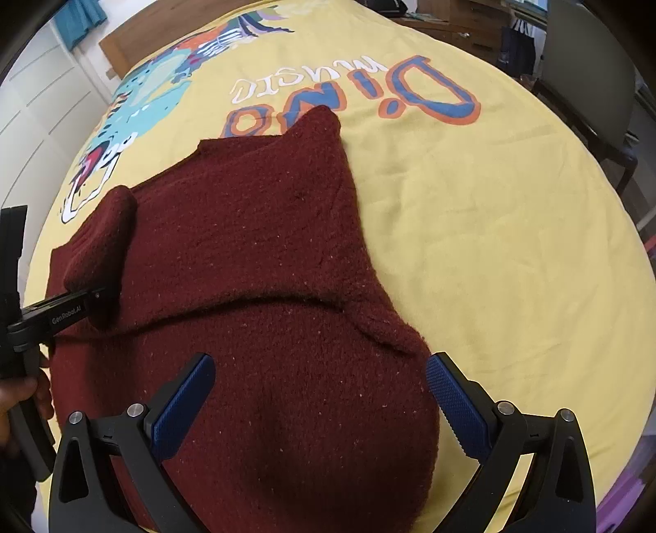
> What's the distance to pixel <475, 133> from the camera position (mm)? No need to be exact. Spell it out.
two hundred fifteen millimetres
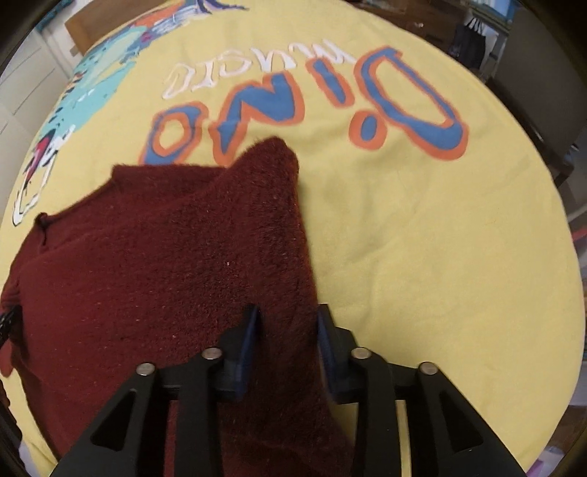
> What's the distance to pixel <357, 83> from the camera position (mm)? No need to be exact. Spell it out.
one hundred ninety-five millimetres
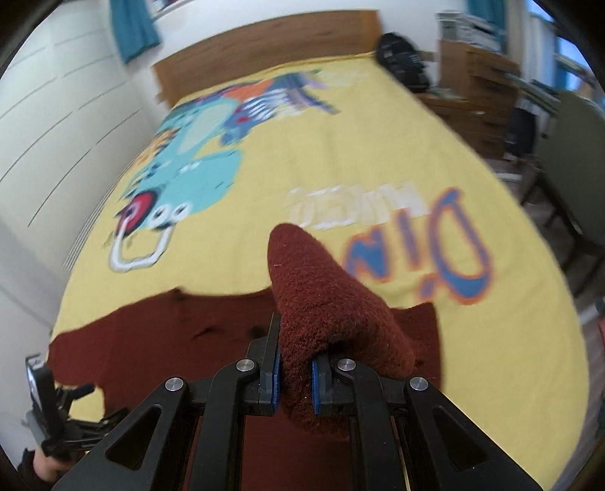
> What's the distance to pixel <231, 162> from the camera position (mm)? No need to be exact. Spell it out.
six hundred forty millimetres
